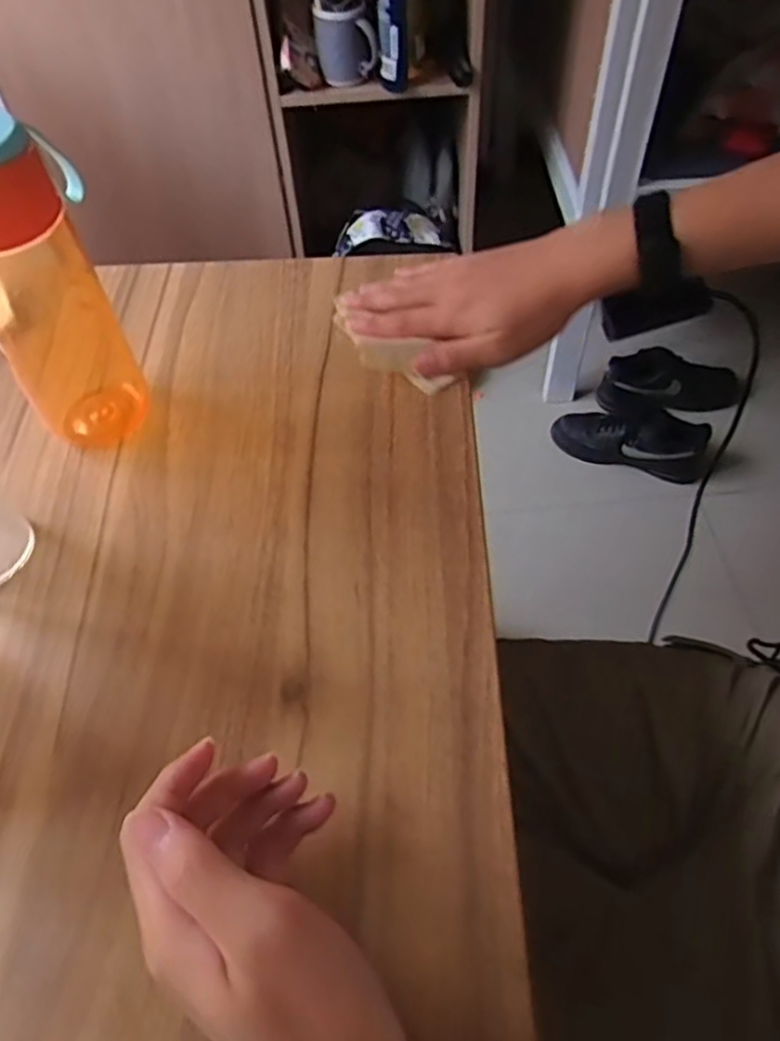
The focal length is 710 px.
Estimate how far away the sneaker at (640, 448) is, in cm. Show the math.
Edges: (552, 423), (705, 460)
True span across the view ≈ 30.6 cm
Apparent span = √((705 - 552)² + (460 - 423)²) = 157 px
Distance = focal length · true span / apparent span = 710 · 30.6 / 157 = 138.4 cm
